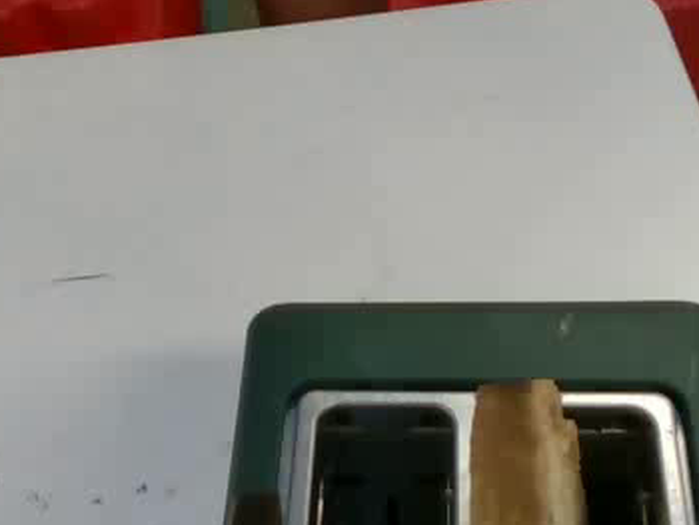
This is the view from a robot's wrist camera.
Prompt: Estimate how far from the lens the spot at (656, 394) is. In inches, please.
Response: about 11.9 in

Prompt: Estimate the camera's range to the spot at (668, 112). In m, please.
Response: about 0.601 m

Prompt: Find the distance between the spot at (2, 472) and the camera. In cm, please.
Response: about 49.4 cm

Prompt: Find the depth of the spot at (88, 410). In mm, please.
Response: about 511 mm

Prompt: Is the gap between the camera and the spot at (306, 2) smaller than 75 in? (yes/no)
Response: yes

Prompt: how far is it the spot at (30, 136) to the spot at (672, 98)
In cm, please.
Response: about 32.4 cm

